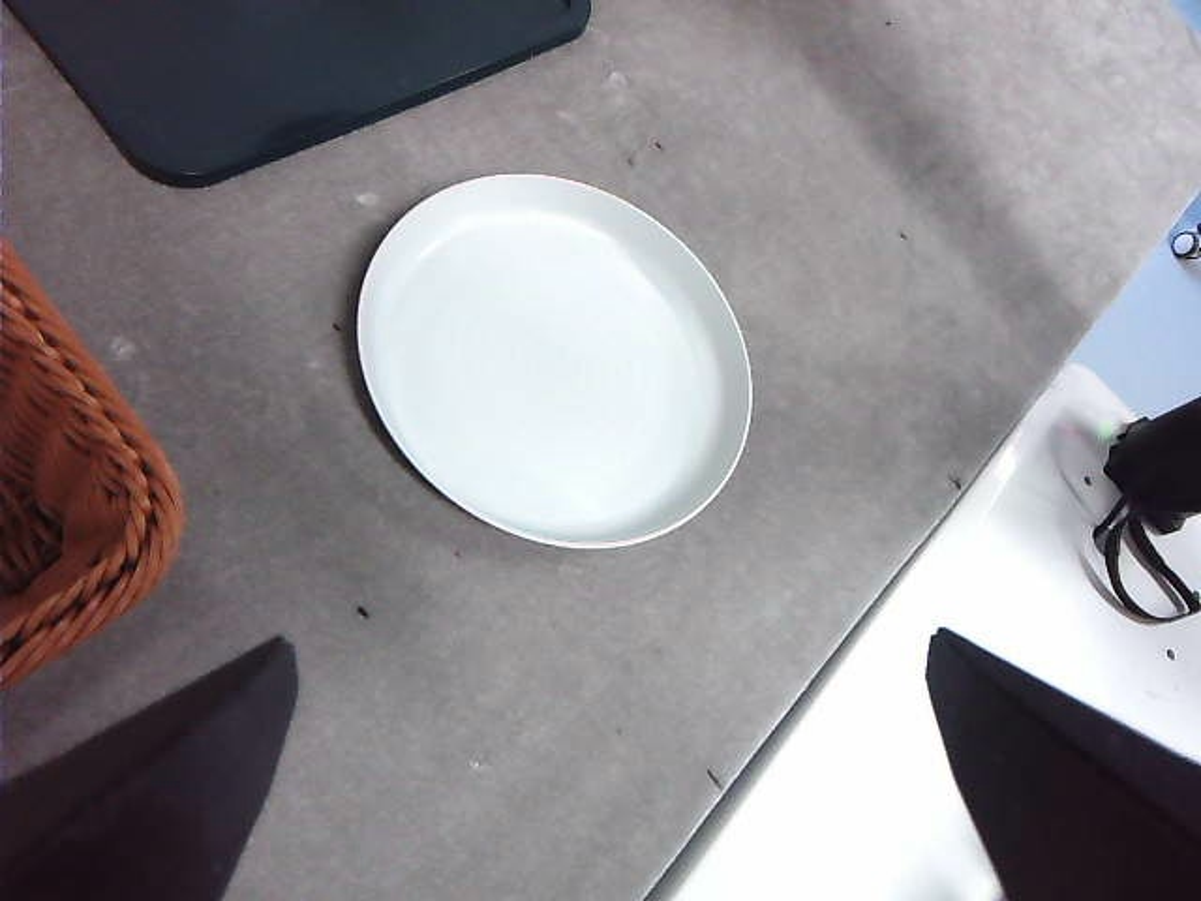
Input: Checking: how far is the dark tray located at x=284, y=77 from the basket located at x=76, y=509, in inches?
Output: Roughly 9.0 in.
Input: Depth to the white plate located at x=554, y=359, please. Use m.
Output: The depth is 0.399 m.
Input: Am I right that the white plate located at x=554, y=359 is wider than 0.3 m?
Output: Nope.
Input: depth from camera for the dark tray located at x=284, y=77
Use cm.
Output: Depth: 39.6 cm.
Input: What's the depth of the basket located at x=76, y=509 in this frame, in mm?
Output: 273 mm from the camera.
